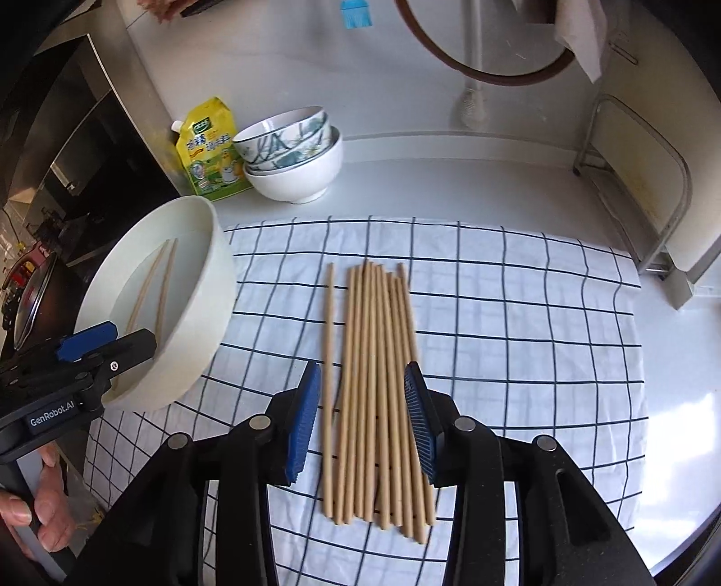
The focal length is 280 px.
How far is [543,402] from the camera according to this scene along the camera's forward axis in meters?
0.186

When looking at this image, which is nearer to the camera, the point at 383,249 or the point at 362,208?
the point at 383,249

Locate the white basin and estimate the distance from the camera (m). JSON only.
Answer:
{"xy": [203, 325], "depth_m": 0.218}

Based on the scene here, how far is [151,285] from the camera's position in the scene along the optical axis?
0.304 m

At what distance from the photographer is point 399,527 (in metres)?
0.161

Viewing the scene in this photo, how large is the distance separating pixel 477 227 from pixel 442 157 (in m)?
0.185

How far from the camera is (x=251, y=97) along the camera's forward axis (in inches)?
11.70

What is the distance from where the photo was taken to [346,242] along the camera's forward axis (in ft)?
0.960

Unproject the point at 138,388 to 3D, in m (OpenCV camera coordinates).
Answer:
(-0.189, 0.068, 0.170)

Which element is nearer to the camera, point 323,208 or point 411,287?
point 411,287

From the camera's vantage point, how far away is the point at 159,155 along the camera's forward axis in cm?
30.3

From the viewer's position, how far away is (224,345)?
0.868 feet

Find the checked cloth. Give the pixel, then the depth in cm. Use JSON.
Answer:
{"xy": [518, 361], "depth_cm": 20.8}

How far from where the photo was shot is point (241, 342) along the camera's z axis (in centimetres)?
26.3

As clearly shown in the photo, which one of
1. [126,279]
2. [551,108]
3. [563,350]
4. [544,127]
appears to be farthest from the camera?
[126,279]

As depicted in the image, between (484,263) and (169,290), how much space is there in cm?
36.7

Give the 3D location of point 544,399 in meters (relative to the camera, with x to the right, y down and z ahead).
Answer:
(0.152, 0.077, 0.187)

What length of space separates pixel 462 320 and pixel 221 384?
0.782ft

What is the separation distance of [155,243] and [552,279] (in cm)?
53.4
